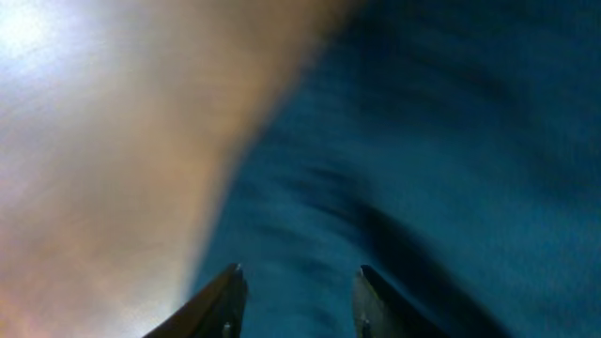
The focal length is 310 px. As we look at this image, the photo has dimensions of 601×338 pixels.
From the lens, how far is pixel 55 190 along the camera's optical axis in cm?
17.9

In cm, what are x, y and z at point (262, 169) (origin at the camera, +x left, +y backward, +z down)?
(1.9, -16.5, 0.1)

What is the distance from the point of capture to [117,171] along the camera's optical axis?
173 mm

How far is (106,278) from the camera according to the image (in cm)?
18.9

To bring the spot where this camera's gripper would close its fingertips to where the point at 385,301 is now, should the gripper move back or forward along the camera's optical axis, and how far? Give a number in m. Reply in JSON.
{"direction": "back", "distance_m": 0.027}

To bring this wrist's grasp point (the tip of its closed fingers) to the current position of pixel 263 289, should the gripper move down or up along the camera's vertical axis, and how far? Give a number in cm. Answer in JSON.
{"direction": "down", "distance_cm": 3.7}

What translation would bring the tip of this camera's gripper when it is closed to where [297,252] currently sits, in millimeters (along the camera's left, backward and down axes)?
(0, -78, 13)

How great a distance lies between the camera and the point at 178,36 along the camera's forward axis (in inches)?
6.09

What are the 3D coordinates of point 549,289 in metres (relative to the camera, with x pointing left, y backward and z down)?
(-0.135, -0.162, 0.065)

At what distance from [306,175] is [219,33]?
0.278ft

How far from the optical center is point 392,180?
0.522 feet

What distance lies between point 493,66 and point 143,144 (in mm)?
184

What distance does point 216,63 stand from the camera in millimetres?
156

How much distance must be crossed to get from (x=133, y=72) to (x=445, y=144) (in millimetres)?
166

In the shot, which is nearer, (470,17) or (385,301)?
(385,301)

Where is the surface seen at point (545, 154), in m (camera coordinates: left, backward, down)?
(-0.122, -0.148, -0.007)

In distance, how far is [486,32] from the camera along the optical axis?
0.460ft

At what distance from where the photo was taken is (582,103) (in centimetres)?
14.2

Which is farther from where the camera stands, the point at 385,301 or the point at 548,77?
the point at 548,77

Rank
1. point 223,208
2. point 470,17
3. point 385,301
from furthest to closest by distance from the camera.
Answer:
point 223,208 > point 470,17 > point 385,301

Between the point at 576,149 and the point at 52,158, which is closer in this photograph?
the point at 576,149

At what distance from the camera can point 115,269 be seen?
18.7 centimetres

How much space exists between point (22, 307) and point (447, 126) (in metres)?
0.284

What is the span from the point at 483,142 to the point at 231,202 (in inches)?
5.30

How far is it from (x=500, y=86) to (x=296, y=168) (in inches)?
4.21

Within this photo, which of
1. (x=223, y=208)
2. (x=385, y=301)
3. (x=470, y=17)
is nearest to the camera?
(x=385, y=301)

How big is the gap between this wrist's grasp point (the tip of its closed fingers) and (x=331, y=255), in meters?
0.080
